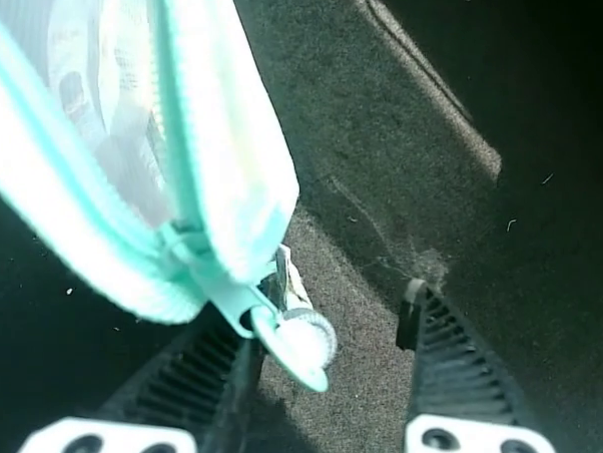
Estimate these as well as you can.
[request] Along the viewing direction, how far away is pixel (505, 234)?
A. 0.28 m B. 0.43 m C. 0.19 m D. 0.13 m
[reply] A. 0.28 m
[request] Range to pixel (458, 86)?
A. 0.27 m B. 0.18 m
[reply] A. 0.27 m
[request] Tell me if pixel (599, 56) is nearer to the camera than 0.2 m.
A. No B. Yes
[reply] A. No
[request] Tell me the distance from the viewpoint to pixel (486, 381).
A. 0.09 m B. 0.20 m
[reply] A. 0.09 m
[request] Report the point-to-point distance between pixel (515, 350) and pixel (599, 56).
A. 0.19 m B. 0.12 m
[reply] A. 0.19 m
